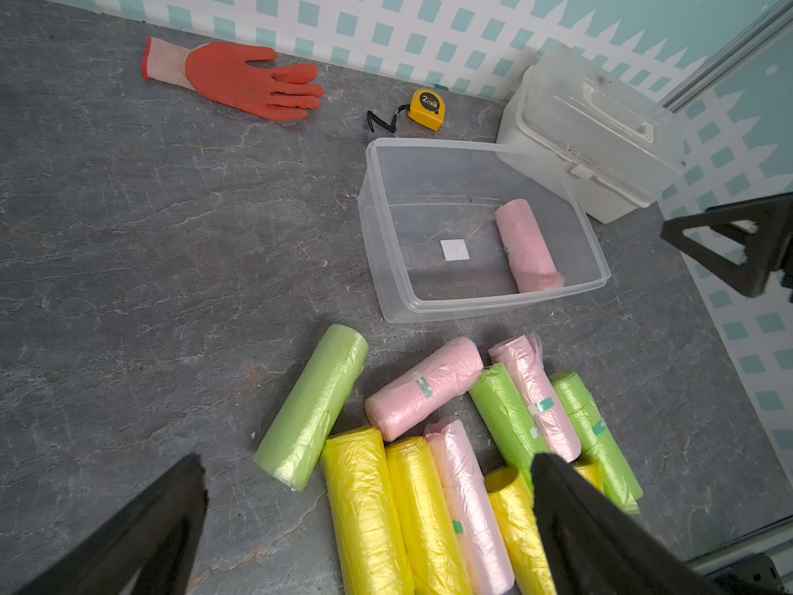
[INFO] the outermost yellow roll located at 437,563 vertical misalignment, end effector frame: 0.24m down.
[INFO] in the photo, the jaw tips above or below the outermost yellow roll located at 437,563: Above.
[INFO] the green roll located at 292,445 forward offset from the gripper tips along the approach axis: 0.14m.
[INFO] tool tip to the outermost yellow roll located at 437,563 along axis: 0.09m.
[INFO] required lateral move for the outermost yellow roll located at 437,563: Right.
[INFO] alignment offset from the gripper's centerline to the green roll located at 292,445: 0.06m left and 0.15m down.
